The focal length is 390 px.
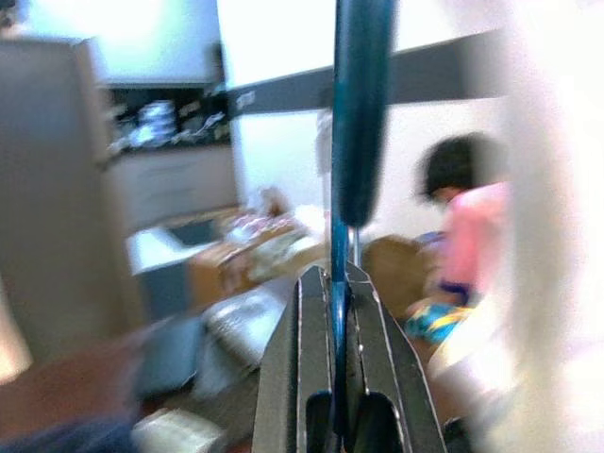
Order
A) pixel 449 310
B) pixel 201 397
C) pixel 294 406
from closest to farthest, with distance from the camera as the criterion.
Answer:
1. pixel 294 406
2. pixel 201 397
3. pixel 449 310

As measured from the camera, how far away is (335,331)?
78mm

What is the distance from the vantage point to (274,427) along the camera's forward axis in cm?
6.3

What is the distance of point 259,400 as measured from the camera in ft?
0.22

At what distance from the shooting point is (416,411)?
0.210ft

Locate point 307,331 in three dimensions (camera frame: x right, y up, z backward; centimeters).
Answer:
(0.1, -2.1, -7.5)

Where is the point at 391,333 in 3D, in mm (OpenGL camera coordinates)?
(18, -22, -80)

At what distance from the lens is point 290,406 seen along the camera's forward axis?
0.207ft

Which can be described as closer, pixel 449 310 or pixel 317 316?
pixel 317 316

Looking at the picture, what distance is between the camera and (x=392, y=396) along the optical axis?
0.07 m

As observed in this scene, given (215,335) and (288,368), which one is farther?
(215,335)

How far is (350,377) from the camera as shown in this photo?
0.238ft

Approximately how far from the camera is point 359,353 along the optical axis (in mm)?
74

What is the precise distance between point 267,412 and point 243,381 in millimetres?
480

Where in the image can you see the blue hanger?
(356, 113)
